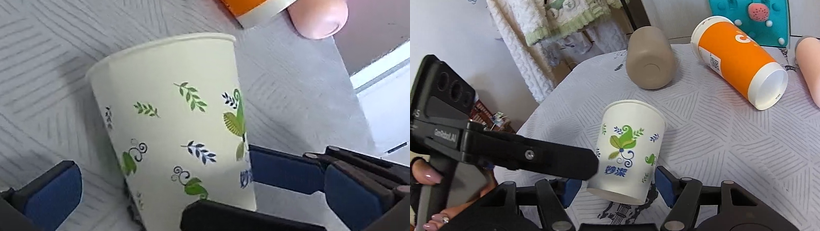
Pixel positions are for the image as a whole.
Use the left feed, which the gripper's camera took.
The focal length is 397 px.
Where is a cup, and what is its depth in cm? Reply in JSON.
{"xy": [180, 127], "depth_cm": 15.5}
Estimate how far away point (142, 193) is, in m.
0.163
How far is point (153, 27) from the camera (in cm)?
25.6
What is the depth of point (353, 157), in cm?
21.2
